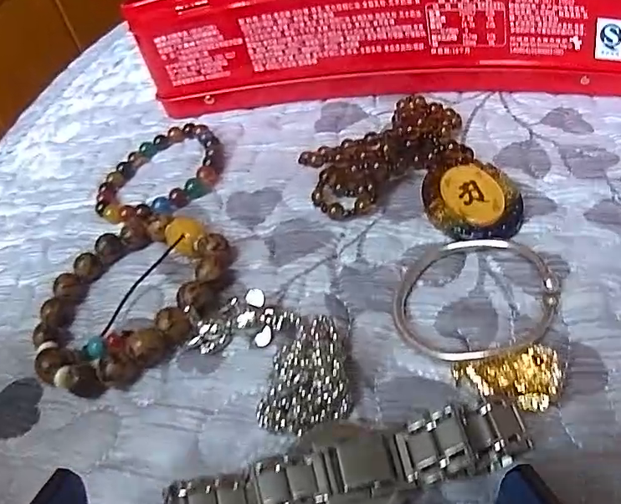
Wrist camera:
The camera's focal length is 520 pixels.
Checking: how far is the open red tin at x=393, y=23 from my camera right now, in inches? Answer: about 8.2 in
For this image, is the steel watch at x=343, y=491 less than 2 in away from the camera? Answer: no
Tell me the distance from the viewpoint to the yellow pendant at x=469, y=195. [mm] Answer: about 170 mm
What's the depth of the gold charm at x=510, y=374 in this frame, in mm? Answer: about 123 mm
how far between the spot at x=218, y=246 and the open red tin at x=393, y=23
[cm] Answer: about 12.4 cm
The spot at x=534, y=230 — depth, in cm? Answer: about 16.1 cm
